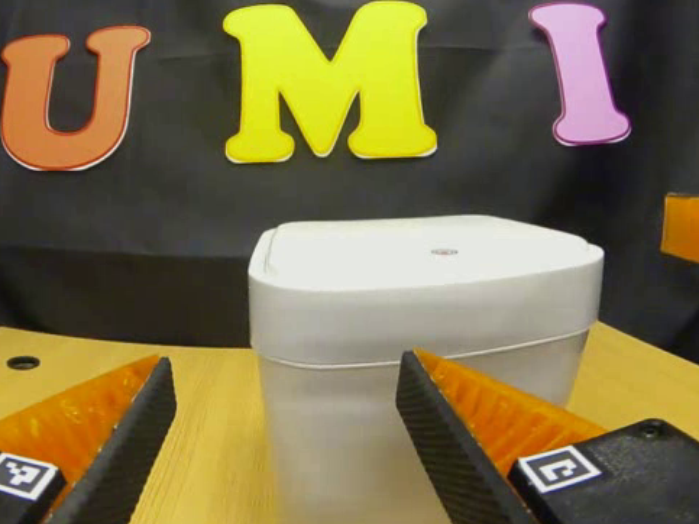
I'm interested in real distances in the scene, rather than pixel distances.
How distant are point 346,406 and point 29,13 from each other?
91.1 cm

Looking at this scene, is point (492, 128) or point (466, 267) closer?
point (466, 267)

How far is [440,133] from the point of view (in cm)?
71.1

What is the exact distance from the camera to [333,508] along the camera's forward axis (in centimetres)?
24.0

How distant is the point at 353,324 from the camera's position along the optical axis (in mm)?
198

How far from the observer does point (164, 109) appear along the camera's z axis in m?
0.666

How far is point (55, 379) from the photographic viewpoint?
529 millimetres

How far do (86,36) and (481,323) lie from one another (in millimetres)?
814

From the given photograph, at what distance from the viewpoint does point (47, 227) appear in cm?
66.5

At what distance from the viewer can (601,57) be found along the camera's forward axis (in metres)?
0.667

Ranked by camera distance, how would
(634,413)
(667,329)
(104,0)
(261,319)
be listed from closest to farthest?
1. (261,319)
2. (634,413)
3. (104,0)
4. (667,329)

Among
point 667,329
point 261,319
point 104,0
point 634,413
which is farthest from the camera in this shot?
point 667,329

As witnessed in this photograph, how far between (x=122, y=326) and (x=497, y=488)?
759 mm

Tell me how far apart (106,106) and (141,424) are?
0.725 m

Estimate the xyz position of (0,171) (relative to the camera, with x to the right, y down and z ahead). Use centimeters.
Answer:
(-61.0, -14.8, 63.1)

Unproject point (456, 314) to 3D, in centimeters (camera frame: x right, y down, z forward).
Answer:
(4.8, 2.8, 20.2)

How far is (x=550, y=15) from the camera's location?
2.111 feet

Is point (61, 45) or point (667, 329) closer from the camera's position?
point (61, 45)

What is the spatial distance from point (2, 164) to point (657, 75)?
1.234 meters

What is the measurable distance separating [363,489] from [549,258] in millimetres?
172

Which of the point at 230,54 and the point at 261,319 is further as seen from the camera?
the point at 230,54

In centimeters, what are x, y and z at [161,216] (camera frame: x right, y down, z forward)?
(-29.8, -7.5, 69.0)

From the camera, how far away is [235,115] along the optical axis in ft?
2.245
